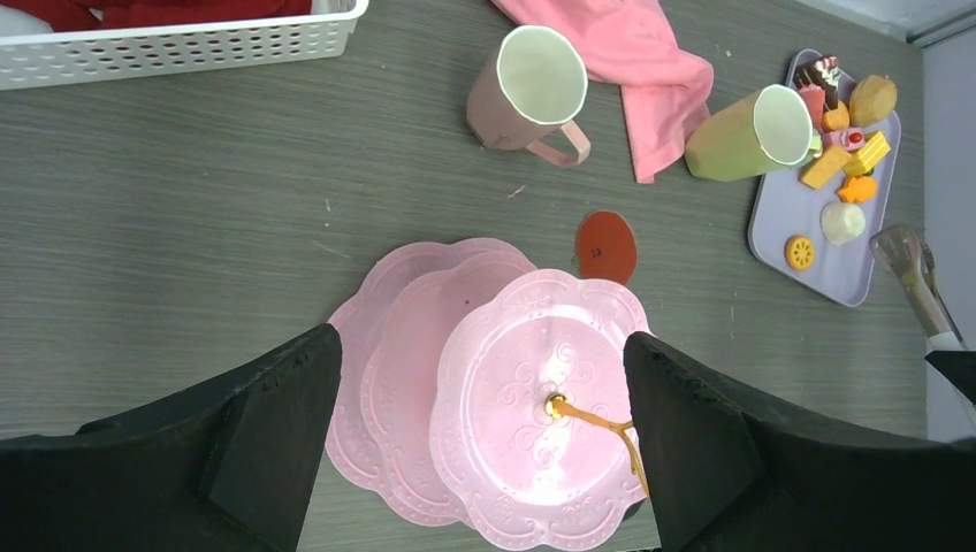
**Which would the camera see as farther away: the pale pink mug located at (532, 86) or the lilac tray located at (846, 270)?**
lilac tray

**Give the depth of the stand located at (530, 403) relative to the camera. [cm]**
28.0

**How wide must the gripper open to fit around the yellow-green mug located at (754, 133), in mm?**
77

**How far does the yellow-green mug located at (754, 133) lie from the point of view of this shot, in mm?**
482

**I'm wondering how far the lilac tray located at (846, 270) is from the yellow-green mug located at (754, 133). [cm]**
32.5

